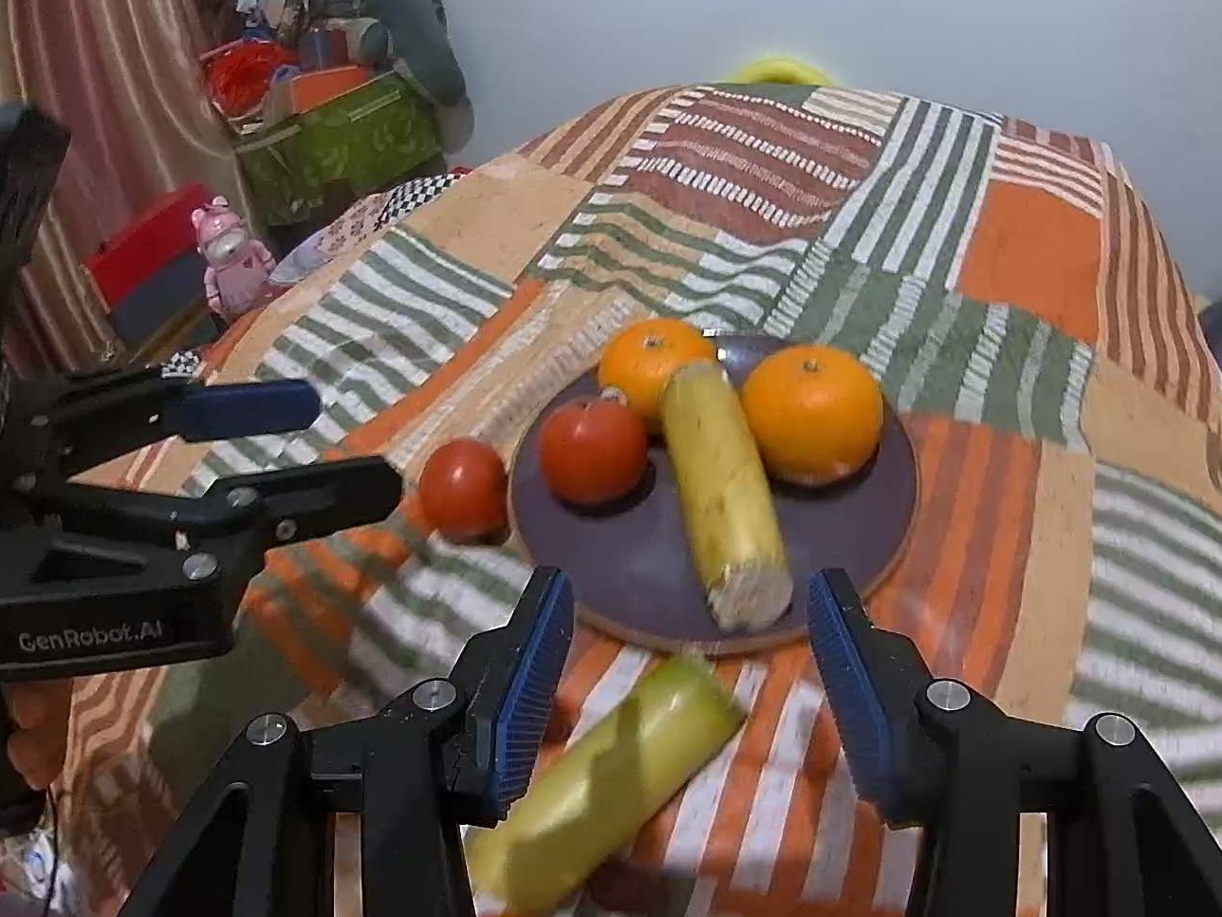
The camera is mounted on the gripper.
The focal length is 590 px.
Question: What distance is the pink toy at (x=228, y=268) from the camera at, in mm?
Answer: 707 millimetres

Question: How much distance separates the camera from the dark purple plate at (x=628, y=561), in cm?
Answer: 25.0 centimetres

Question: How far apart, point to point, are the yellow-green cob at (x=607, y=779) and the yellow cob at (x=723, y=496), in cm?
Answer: 10.8 centimetres

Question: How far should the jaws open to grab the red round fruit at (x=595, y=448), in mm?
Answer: 50 millimetres

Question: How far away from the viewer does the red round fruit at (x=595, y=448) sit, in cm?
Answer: 25.1 centimetres

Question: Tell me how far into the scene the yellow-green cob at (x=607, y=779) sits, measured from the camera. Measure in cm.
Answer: 15.9 centimetres

